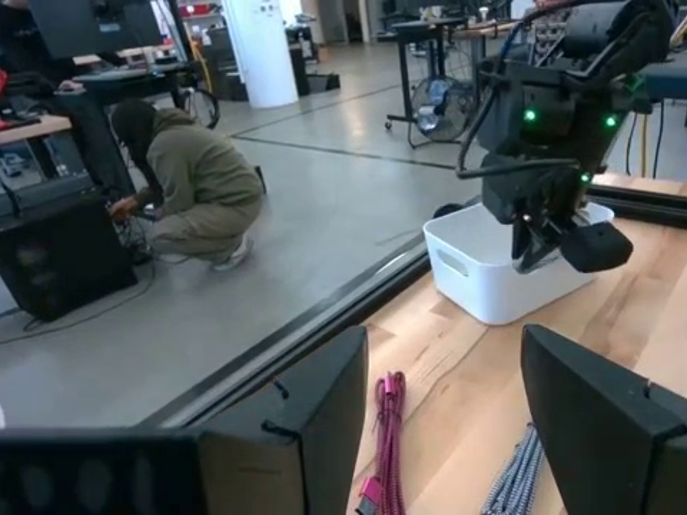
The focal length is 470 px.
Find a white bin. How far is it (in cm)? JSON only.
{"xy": [491, 272], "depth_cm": 46.4}
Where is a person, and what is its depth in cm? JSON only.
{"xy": [199, 188], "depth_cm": 203.8}
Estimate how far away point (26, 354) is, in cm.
195.7
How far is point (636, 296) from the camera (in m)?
0.522
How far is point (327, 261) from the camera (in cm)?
238.3
